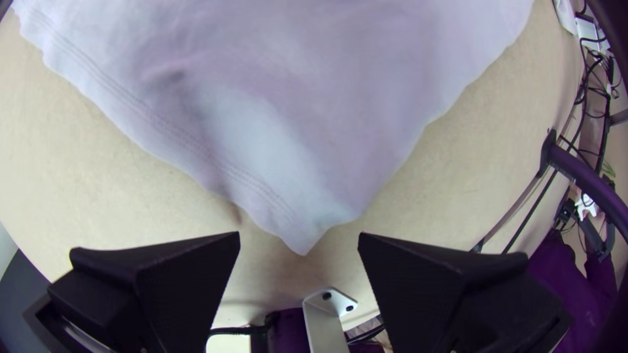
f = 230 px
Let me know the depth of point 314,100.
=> about 9.4 centimetres
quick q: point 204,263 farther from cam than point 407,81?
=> no
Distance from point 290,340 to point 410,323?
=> about 12.2 centimetres
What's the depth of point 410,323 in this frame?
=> about 6.0 centimetres
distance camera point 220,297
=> about 8.5 centimetres
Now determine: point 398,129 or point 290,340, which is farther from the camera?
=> point 290,340
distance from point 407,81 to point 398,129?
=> about 2.6 centimetres
